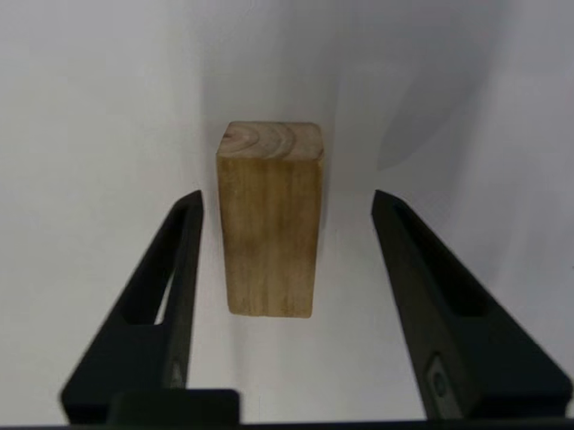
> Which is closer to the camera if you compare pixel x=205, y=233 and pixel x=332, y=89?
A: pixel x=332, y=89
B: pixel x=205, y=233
A: pixel x=332, y=89
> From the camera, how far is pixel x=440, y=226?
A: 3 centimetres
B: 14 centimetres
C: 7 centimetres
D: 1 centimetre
B: 14 centimetres
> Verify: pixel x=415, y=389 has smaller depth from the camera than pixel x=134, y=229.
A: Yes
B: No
B: No
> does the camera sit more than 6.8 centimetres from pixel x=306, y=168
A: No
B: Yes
B: Yes
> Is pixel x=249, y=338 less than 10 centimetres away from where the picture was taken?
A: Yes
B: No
B: No
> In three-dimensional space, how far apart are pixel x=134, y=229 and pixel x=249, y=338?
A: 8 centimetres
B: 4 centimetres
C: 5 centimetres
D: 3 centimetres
A: 8 centimetres
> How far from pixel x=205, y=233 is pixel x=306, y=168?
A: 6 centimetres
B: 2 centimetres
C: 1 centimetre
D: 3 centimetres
A: 6 centimetres
